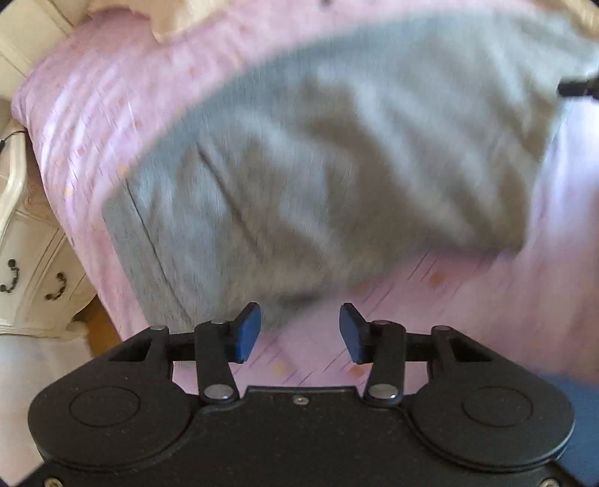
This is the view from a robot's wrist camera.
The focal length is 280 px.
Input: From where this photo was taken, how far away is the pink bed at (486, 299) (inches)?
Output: I'd say 6 inches.
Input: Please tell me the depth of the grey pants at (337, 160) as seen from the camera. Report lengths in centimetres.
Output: 17 centimetres.
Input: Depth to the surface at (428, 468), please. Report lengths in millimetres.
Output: The depth is 37 millimetres.
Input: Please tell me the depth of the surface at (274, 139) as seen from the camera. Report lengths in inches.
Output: It's roughly 7 inches from the lens.
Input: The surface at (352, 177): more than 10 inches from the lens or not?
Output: No.
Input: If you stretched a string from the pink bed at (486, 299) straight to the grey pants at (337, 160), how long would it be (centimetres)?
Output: About 14 centimetres.
